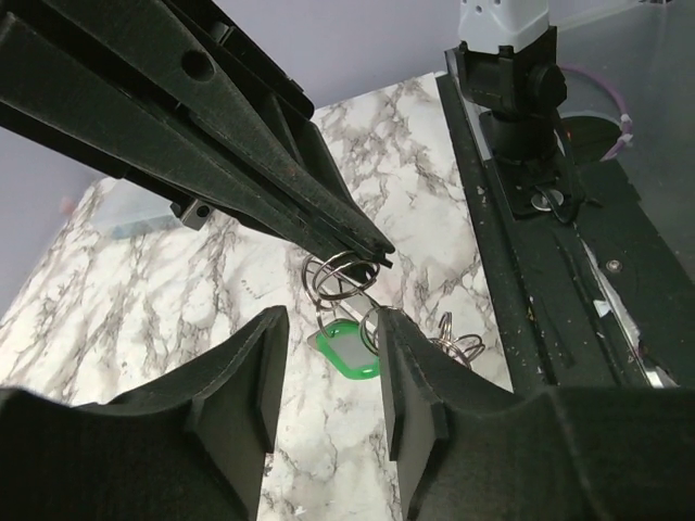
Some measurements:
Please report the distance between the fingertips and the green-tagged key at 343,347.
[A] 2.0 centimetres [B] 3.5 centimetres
A

